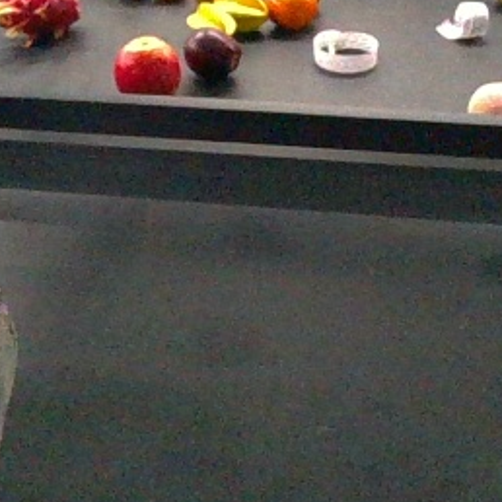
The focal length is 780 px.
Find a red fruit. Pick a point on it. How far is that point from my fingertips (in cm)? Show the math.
Where the fingertips would meet: at (310, 310), depth ≈ 10.0 cm
Red fruit: at (146, 63), depth ≈ 108.4 cm
Forward = object depth - fingertip depth = 108.4 - 10.0 = 98.4 cm
Right of the fingertips ≈ -15.1 cm
Down from the fingertips ≈ -12.4 cm
Total distance = sqrt(forward^2 + right^2 + down^2) = sqrt(98.4^2 + (-15.1)^2 + (-12.4)^2) = 100.3 cm
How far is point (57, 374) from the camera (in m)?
0.664
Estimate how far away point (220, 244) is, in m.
0.808
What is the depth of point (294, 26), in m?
1.301
